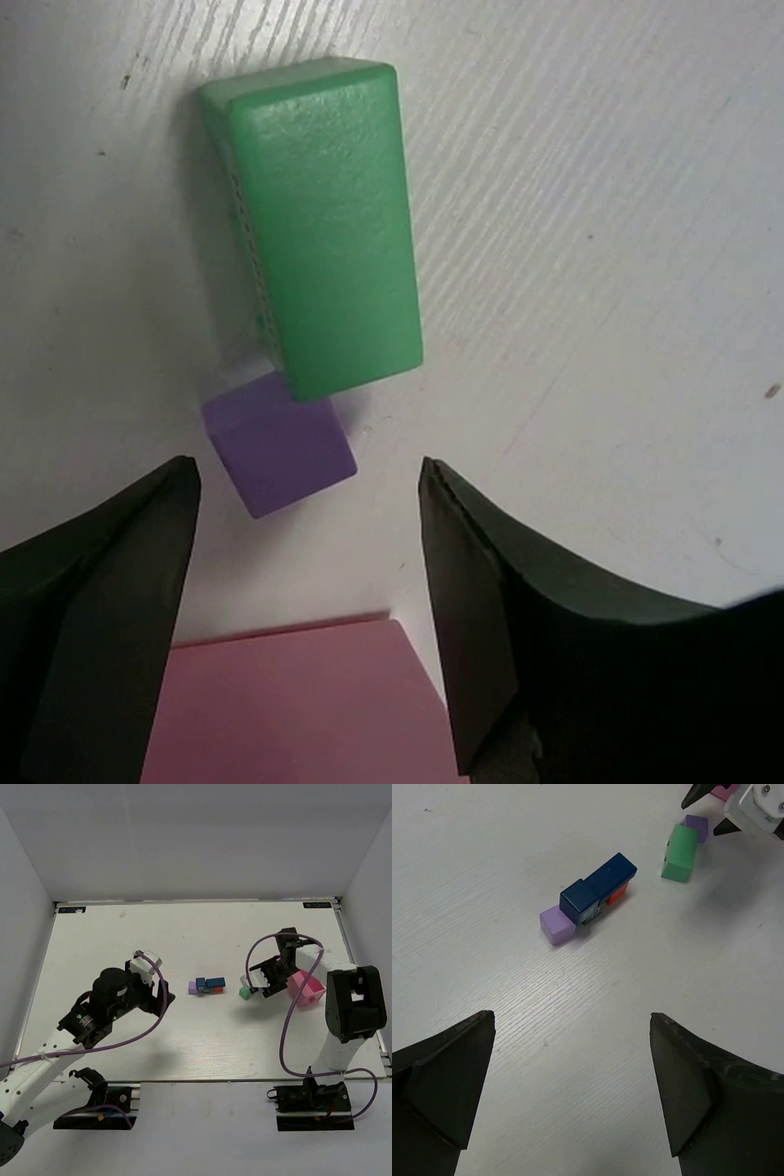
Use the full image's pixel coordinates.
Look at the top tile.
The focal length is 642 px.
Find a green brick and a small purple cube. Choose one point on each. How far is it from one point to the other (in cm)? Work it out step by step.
Green brick: at (318, 221), depth: about 11.2 cm
Small purple cube: at (279, 439), depth: about 15.1 cm
Difference in the image plane: about 4.2 cm
Depth difference = 15.1 - 11.2 = 3.9 cm
Total distance = sqrt(difference in the image plane^2 + depth difference^2) = sqrt(4.2^2 + 3.9^2) = 5.7 cm
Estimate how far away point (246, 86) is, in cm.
10.9
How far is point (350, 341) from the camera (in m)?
0.126
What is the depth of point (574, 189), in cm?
16.1
